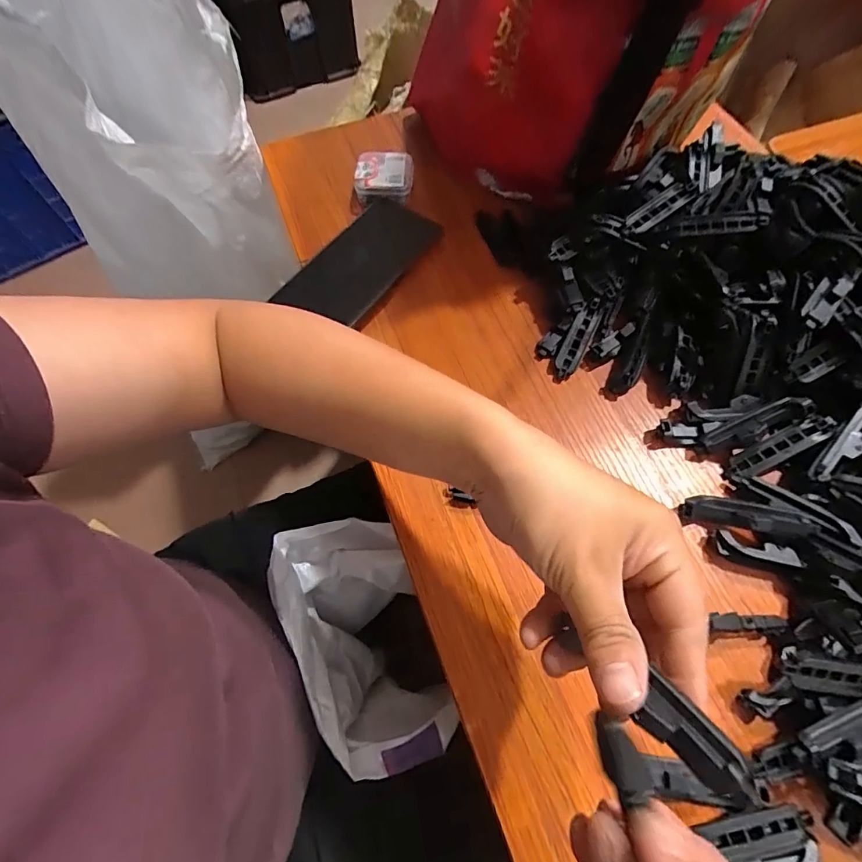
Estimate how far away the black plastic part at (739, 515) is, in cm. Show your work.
Edge pixels: (679, 505), (819, 530)
True span ≈ 9.4 cm
Apparent span = sqrt((819 - 679)^2 + (530 - 505)^2) = 142 px
Focal length ≈ 450 px
Distance = focal length * true span / apparent span = 450 * 9.4 / 142 = 29.8 cm
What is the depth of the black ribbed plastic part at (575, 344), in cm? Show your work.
Edge pixels: (598, 297), (557, 380)
True span ≈ 7.5 cm
Apparent span = sqrt((598 - 557)^2 + (380 - 297)^2) = 93 px
Distance = focal length * true span / apparent span = 450 * 7.5 / 93 = 36.3 cm
